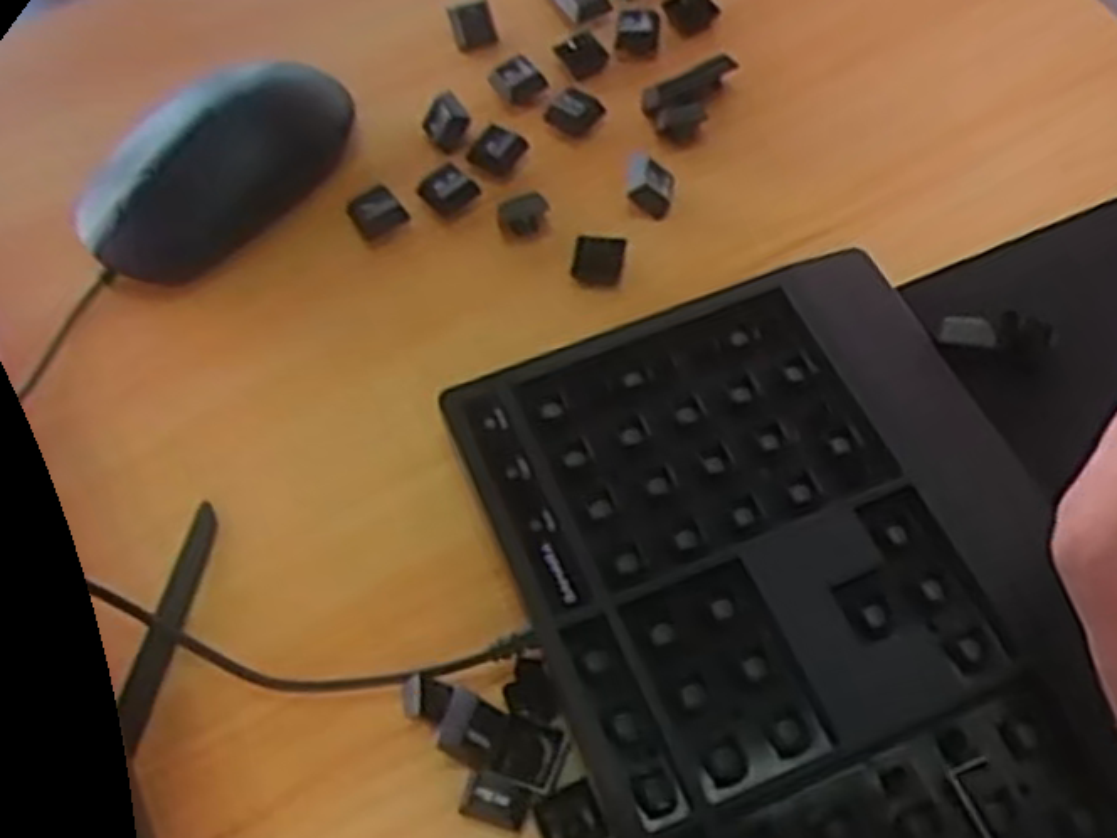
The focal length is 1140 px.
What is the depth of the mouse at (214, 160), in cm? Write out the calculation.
Opposite edges: (96, 261), (330, 74)
Physical size ≈ 11.3 cm
Apparent size = sqrt((330 - 96)^2 + (261 - 74)^2) = 300 px
Distance from the camera = focal length * physical size / apparent size = 1140 * 11.3 / 300 = 42.9 cm
